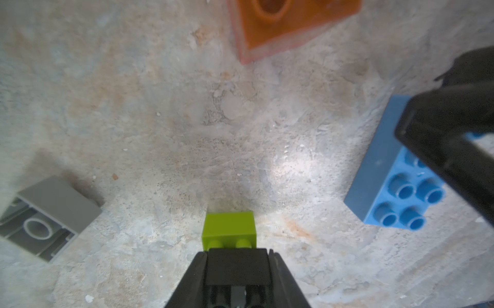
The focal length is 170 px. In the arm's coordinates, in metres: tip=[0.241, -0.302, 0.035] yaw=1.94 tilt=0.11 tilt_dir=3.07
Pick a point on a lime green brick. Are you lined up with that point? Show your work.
Lime green brick: pixel (228, 230)
Going straight down, the gripper lands at: (238, 230)
Error right in the image ≈ -0.006 m
Error up in the image ≈ 0.013 m
Image right, in the arm's axes = (cos(yaw), sin(yaw)) = (cos(1.94), sin(1.94)) = (-0.361, 0.933)
Image up, in the arm's axes = (-sin(yaw), cos(yaw)) = (-0.933, -0.361)
Move = error right × image right + error up × image up = -0.006 × (-0.361, 0.933) + 0.013 × (-0.933, -0.361) = (-0.010, -0.010) m
Goal = tip + move = (0.241, -0.302) + (-0.010, -0.010) = (0.231, -0.312) m
Length of the move = √((-0.010)² + (-0.010)²) = 0.014 m
Lined up (within 0.02 m)? 0.014 < 0.02, so yes
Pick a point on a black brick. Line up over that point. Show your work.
Black brick: pixel (236, 267)
Going straight down, the gripper lands at: (238, 230)
Error right in the image ≈ -0.002 m
Error up in the image ≈ 0.011 m (measured in the arm's xy plane; from this camera angle, the point appears below the landing spot)
Image right, in the arm's axes = (cos(yaw), sin(yaw)) = (cos(1.94), sin(1.94)) = (-0.361, 0.933)
Image up, in the arm's axes = (-sin(yaw), cos(yaw)) = (-0.933, -0.361)
Move = error right × image right + error up × image up = -0.002 × (-0.361, 0.933) + 0.011 × (-0.933, -0.361) = (-0.010, -0.006) m
Goal = tip + move = (0.241, -0.302) + (-0.010, -0.006) = (0.231, -0.308) m
Length of the move = √((-0.010)² + (-0.006)²) = 0.012 m
Lined up before the move (within 0.02 m)? 0.012 < 0.02, so yes
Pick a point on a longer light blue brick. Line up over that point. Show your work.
Longer light blue brick: pixel (387, 181)
Going straight down, the gripper lands at: (238, 230)
Error right in the image ≈ 0.071 m
Error up in the image ≈ 0.043 m
Image right, in the arm's axes = (cos(yaw), sin(yaw)) = (cos(1.94), sin(1.94)) = (-0.361, 0.933)
Image up, in the arm's axes = (-sin(yaw), cos(yaw)) = (-0.933, -0.361)
Move = error right × image right + error up × image up = 0.071 × (-0.361, 0.933) + 0.043 × (-0.933, -0.361) = (-0.066, 0.051) m
Goal = tip + move = (0.241, -0.302) + (-0.066, 0.051) = (0.175, -0.251) m
Length of the move = √((-0.066)² + 0.051²) = 0.083 m
Lined up before the move (within 0.02 m)? 0.083 ≥ 0.02, so no
